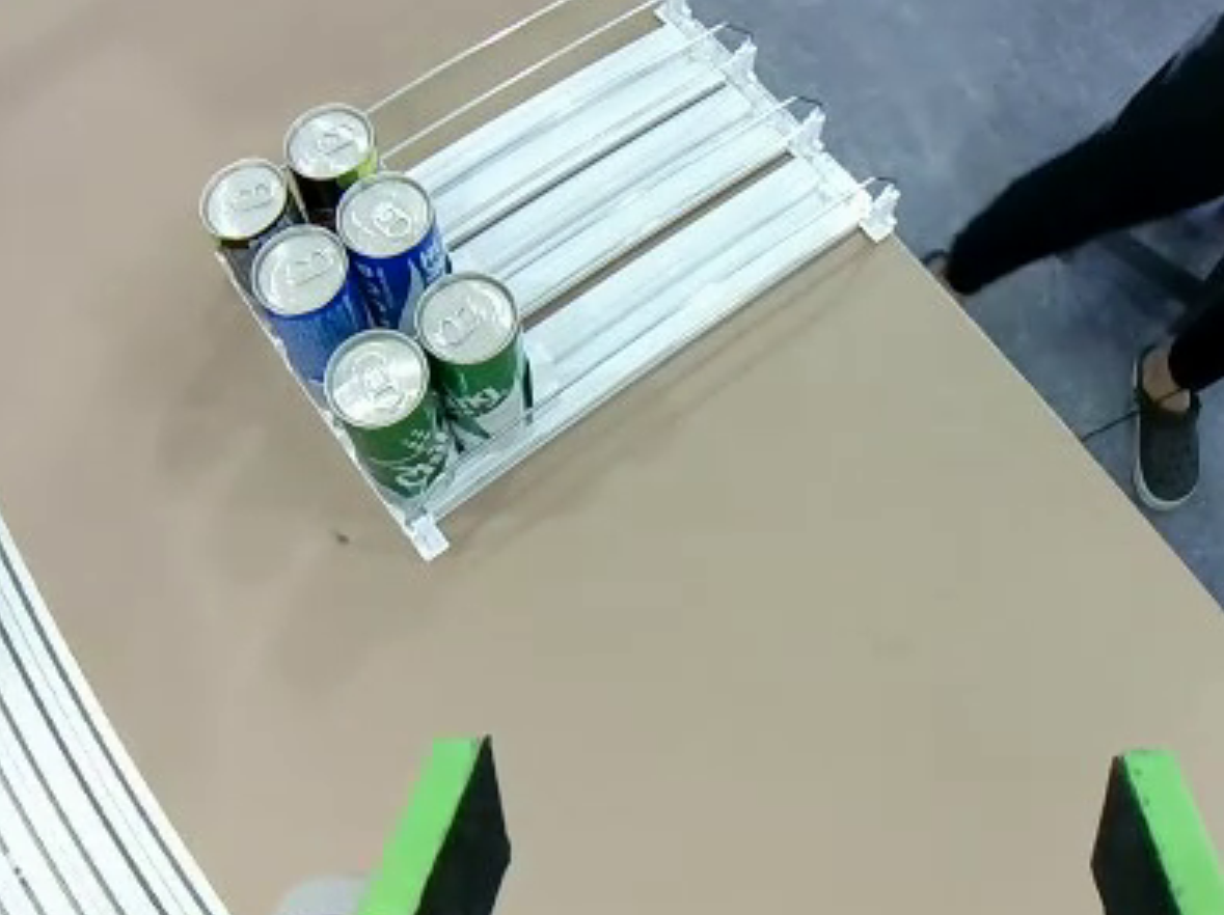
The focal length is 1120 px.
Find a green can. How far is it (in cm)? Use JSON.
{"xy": [465, 315], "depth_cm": 53.7}
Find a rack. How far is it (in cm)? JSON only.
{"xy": [627, 182], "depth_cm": 72.8}
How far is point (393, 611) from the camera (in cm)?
62.1
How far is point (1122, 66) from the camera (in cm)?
198.4
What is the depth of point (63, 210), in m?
0.669
